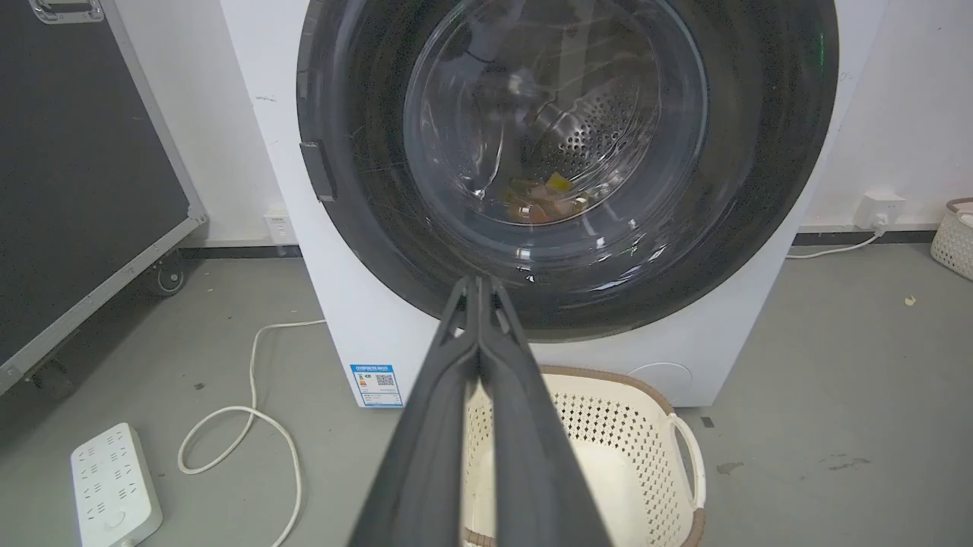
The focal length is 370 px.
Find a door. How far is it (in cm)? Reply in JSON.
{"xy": [761, 191], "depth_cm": 35.5}
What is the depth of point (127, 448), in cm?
60.7
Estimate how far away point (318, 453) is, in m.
0.612
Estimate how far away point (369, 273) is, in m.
0.483
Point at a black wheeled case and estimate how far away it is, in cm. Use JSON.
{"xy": [76, 191], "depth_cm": 71.2}
